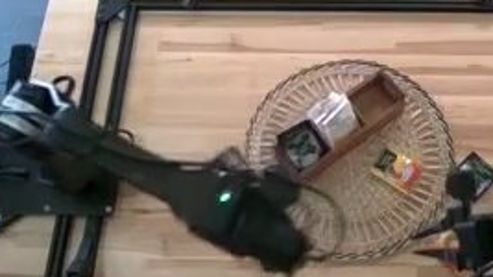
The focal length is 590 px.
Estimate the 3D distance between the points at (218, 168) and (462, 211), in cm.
34.8
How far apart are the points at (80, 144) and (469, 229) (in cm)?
48.2
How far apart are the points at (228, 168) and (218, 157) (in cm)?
2.1
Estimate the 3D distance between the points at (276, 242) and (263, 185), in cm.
11.7
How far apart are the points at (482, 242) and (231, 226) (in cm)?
32.6
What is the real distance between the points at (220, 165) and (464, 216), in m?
0.350
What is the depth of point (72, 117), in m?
0.632
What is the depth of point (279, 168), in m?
0.802
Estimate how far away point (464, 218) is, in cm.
82.3
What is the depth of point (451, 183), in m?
0.831
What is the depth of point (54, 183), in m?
0.905
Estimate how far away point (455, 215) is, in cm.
83.2
